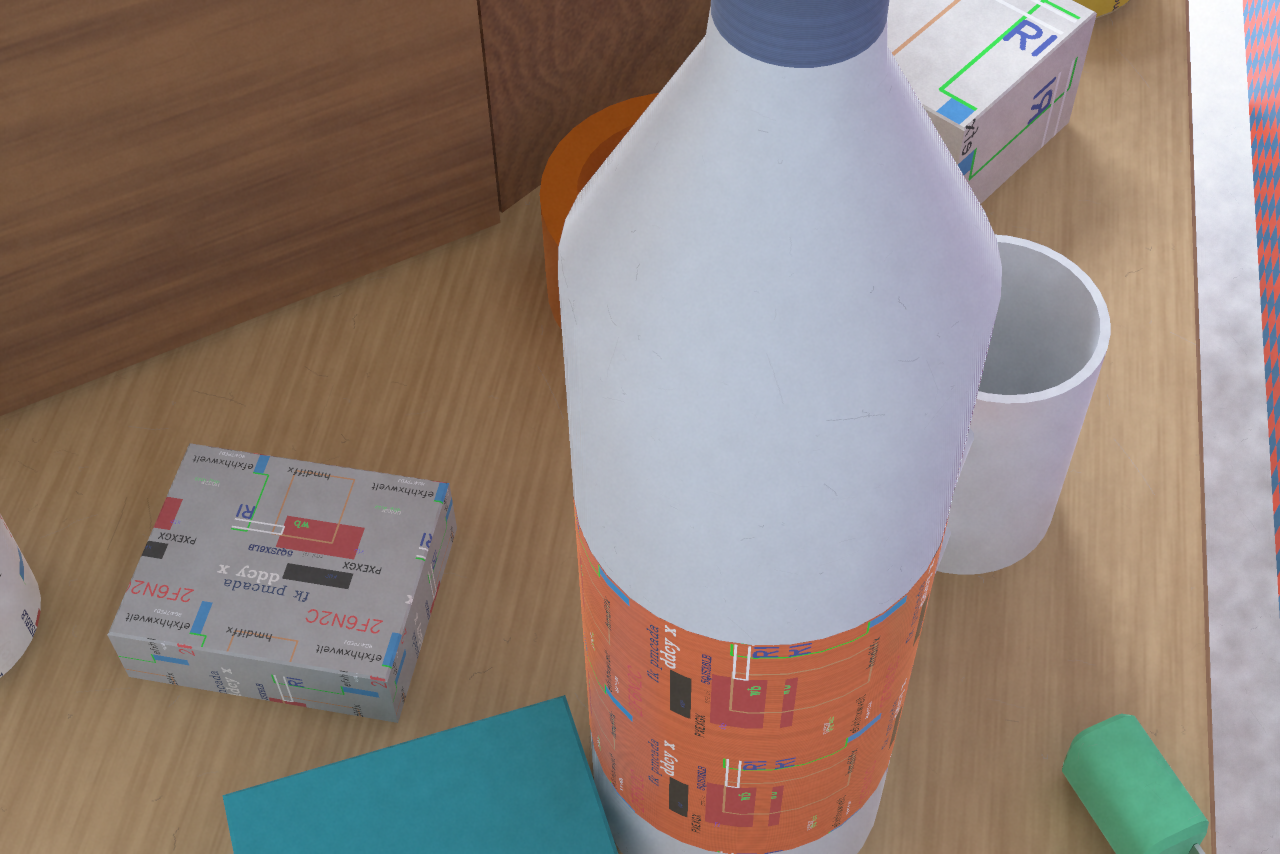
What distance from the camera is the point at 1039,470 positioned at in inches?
20.87

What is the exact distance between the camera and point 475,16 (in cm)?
58.4

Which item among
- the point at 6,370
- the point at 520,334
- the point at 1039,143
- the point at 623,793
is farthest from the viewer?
the point at 1039,143

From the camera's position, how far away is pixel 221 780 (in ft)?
1.740

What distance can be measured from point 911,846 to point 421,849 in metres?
0.146

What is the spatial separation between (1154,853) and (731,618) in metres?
0.189

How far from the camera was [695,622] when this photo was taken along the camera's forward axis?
1.242ft

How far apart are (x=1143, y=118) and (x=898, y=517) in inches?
15.90

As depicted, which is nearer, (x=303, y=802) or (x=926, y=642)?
(x=303, y=802)

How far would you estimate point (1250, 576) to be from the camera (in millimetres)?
1630

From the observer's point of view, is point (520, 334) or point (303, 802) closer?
point (303, 802)

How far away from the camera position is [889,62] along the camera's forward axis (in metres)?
0.302

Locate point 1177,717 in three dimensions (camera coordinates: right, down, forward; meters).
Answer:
(0.168, 0.091, 0.540)

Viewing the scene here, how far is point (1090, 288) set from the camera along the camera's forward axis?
52.3 centimetres

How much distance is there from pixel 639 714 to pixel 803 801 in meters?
0.054

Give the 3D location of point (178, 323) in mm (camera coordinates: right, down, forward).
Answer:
(-165, -37, 621)

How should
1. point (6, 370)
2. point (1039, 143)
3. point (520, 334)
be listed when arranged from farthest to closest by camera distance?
point (1039, 143), point (520, 334), point (6, 370)

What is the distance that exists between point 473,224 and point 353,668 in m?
0.204

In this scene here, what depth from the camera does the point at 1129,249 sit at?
657mm

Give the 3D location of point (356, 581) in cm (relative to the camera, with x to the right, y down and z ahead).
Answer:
(-8.8, 4.8, 53.9)

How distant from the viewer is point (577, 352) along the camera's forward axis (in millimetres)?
339
